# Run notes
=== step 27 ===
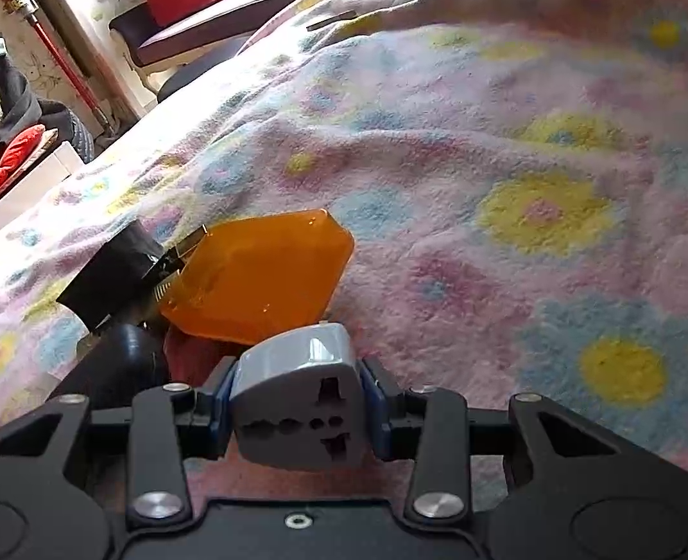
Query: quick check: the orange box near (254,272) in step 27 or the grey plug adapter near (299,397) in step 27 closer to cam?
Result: Looking at the orange box near (254,272) in step 27 and the grey plug adapter near (299,397) in step 27, the camera sits closer to the grey plug adapter.
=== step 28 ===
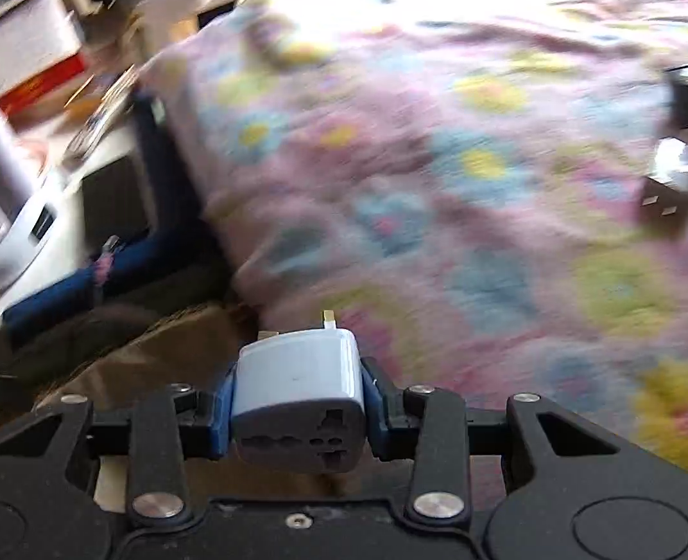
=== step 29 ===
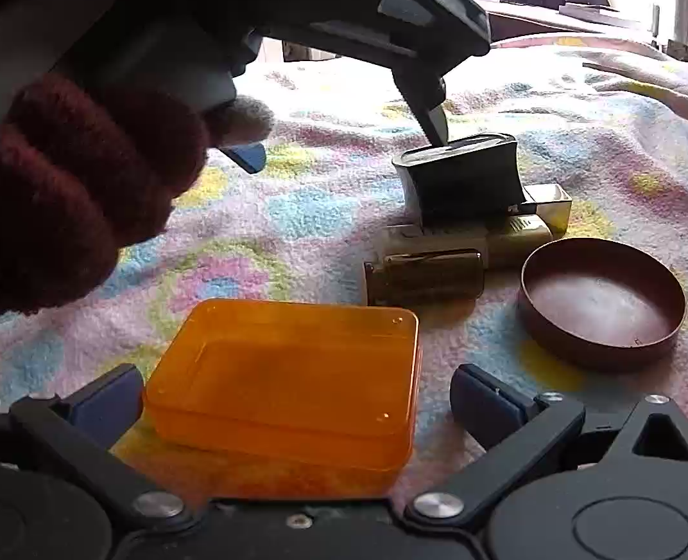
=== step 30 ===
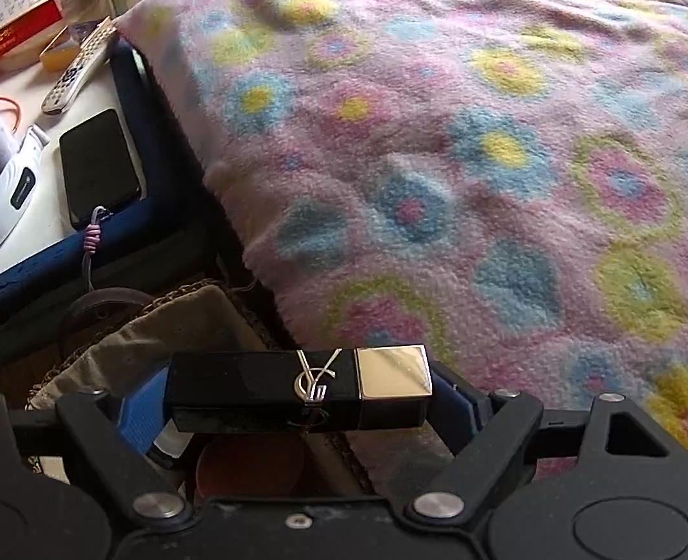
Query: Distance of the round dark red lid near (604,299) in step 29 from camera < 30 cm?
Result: yes
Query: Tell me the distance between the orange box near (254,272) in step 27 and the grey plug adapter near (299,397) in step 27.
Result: A string stretched from the orange box near (254,272) in step 27 to the grey plug adapter near (299,397) in step 27 would measure 9.4 cm.
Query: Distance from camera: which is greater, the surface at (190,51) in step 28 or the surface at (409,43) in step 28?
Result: Between the surface at (190,51) in step 28 and the surface at (409,43) in step 28, the greater distance from the camera belongs to the surface at (190,51) in step 28.
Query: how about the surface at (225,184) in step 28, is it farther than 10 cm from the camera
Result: yes
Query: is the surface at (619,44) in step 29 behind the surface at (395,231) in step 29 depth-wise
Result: yes
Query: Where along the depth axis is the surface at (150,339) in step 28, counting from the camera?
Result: The camera's distance to the surface at (150,339) in step 28 comes out to 32.1 cm.
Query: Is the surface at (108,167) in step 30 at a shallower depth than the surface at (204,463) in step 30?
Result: no
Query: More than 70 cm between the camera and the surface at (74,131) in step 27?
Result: yes
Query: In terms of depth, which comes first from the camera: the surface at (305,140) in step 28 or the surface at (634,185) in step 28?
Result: Looking at the surface at (305,140) in step 28 and the surface at (634,185) in step 28, the camera sits closer to the surface at (634,185) in step 28.
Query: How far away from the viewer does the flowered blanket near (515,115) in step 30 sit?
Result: The flowered blanket near (515,115) in step 30 appears at a camera distance of 27.1 cm.
